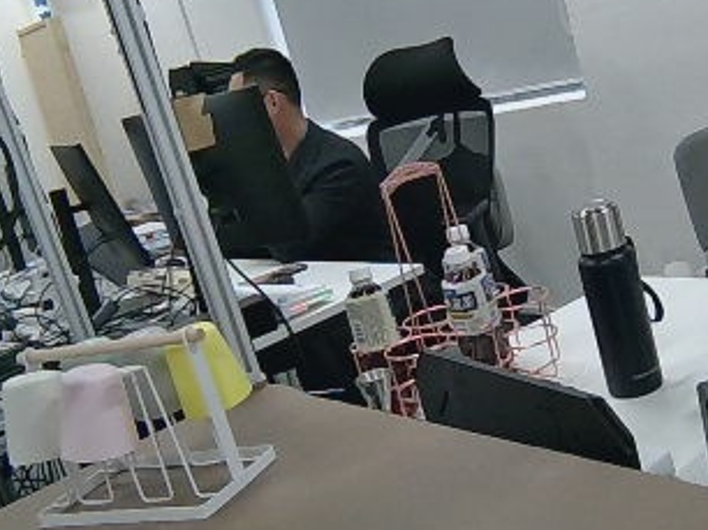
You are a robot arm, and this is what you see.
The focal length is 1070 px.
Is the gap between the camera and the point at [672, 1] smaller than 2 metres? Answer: No
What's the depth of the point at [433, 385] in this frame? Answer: The depth is 1.2 metres.
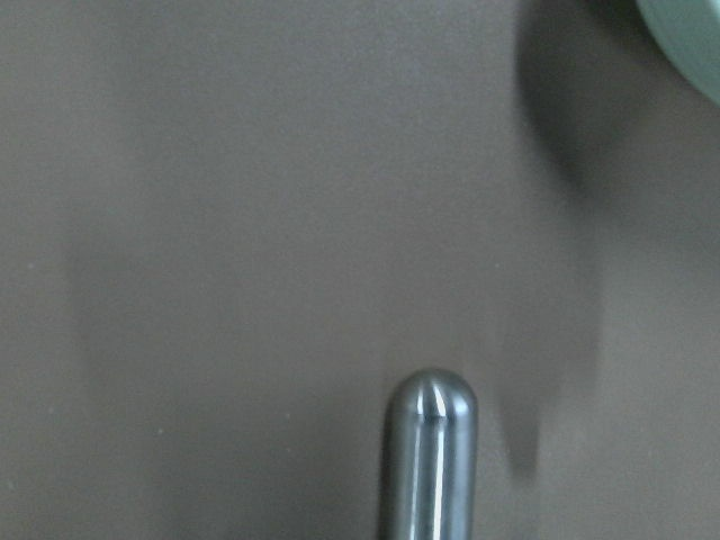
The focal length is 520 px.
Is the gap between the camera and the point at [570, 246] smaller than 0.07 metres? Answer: No
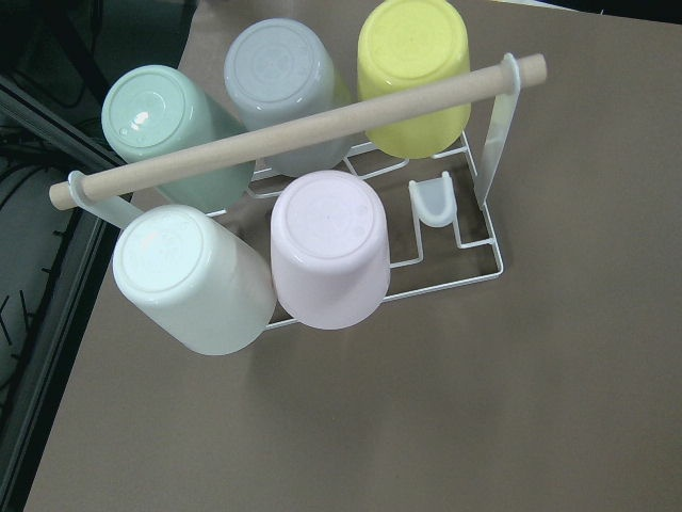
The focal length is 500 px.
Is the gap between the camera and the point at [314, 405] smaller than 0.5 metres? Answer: Yes
